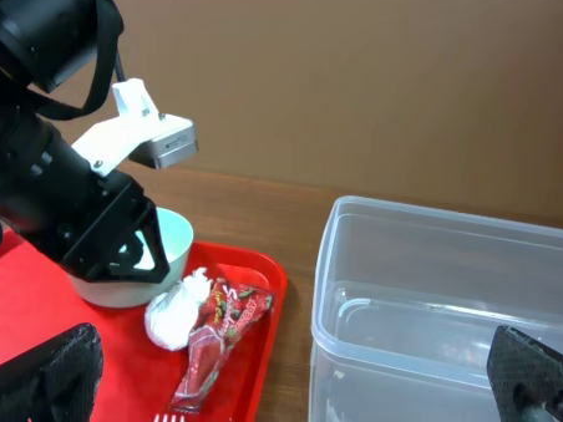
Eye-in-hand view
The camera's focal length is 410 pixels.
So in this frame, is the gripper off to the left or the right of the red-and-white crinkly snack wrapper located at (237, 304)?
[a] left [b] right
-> b
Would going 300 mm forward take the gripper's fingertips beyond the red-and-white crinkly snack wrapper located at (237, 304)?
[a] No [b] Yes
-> b
